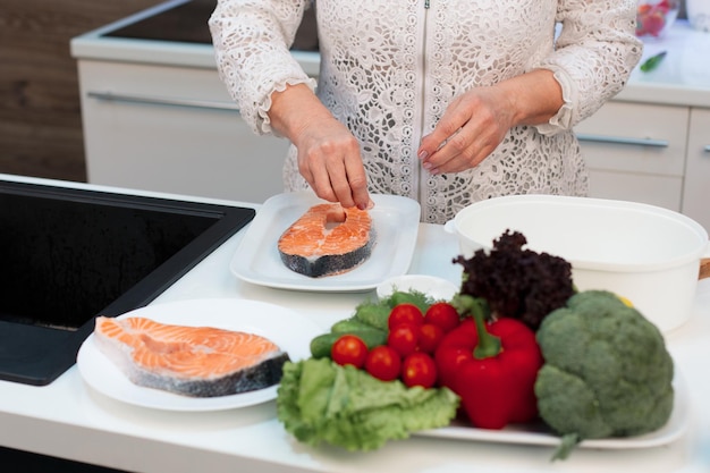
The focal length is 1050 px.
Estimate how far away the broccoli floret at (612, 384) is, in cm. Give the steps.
Edge pixels: (601, 291), (601, 438)
True size ~ 12.8 cm
Apparent size = 438 - 291 = 147 px
Distance = focal length * true size / apparent size = 1050 * 12.8 / 147 = 91.4 cm
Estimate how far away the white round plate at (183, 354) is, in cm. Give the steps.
Edge pixels: (78, 354), (310, 354)
True size ~ 25.7 cm
Apparent size = 310 - 78 = 232 px
Distance = focal length * true size / apparent size = 1050 * 25.7 / 232 = 116.3 cm
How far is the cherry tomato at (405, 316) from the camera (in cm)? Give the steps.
Edge pixels: (388, 317), (423, 317)
True size ~ 3.5 cm
Apparent size = 423 - 388 = 35 px
Distance = focal length * true size / apparent size = 1050 * 3.5 / 35 = 105.0 cm
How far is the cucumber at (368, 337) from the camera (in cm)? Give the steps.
Edge pixels: (310, 349), (385, 335)
True size ~ 7.3 cm
Apparent size = sqrt((385 - 310)**2 + (349 - 335)**2) = 76 px
Distance = focal length * true size / apparent size = 1050 * 7.3 / 76 = 100.9 cm
